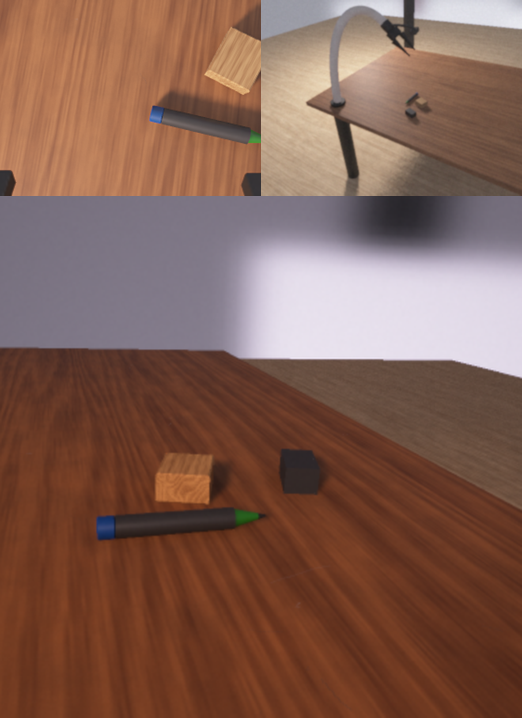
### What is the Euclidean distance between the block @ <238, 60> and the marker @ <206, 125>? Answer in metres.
0.076 m

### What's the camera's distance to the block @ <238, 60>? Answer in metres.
0.350 m

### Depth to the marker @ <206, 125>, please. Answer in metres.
0.356 m

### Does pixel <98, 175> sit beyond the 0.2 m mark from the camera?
yes

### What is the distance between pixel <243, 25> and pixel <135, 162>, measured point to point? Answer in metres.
0.200 m

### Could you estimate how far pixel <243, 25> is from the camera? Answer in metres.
0.382 m

